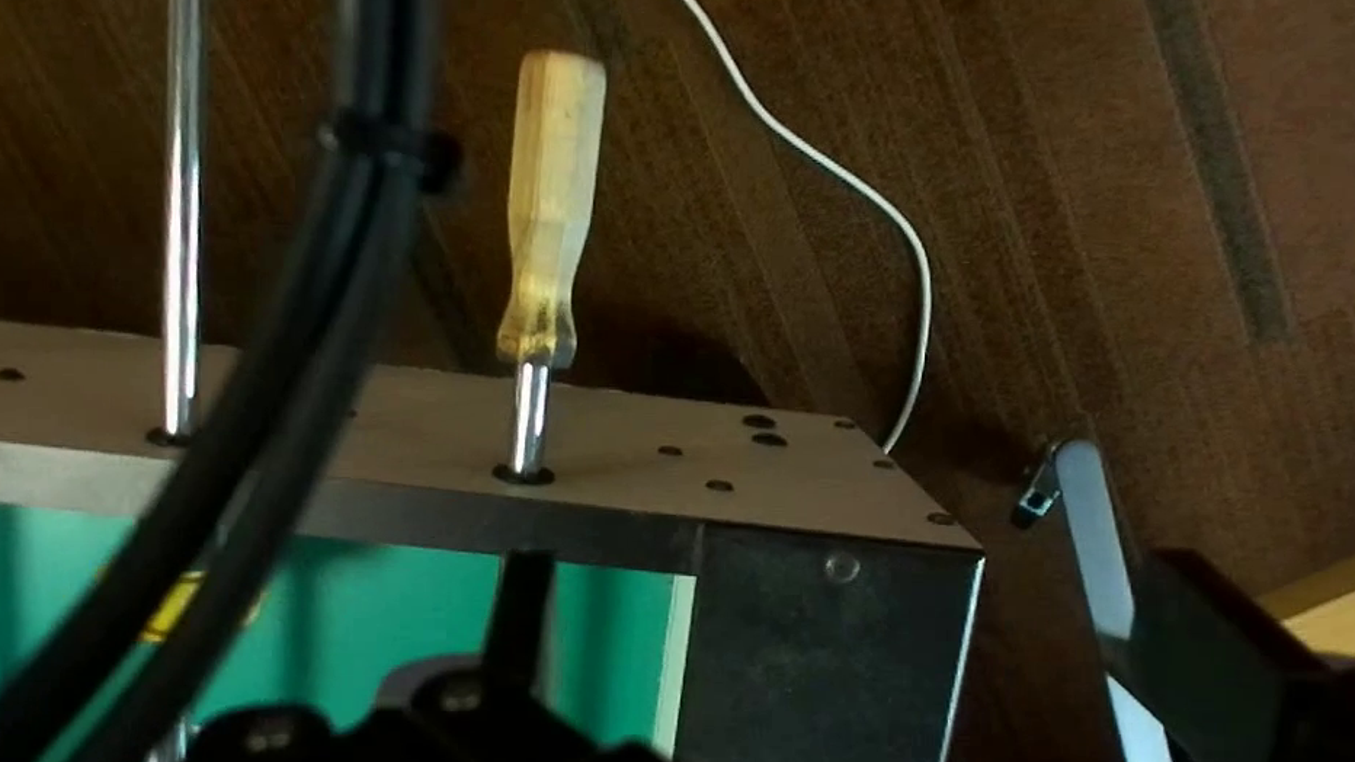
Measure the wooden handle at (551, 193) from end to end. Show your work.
Real size ≈ 12.2 cm
Opposite edges: (535, 363), (565, 55)
Apparent size = √((565 - 535)² + (363 - 55)²) = 309 px
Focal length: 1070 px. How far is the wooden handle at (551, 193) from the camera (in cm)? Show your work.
Depth = focal length · real size / apparent size = 1070 · 12.2 / 309 = 42.2 cm
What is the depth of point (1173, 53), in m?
1.25
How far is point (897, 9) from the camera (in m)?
1.23
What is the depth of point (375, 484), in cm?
43.8
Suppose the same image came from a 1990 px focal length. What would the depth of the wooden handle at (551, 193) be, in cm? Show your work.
Depth = focal length · real size / apparent size = 1990 · 12.2 / 309 = 78.6 cm
